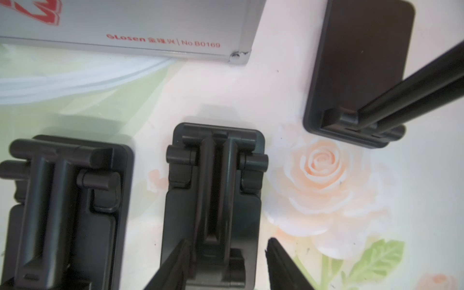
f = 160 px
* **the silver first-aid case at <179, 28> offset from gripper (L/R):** 29 mm left
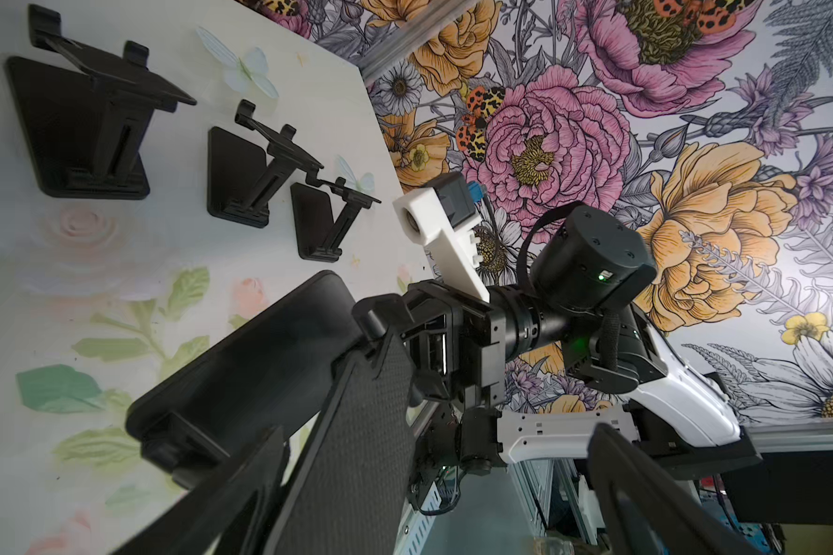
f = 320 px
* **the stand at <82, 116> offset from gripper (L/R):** 332 mm left
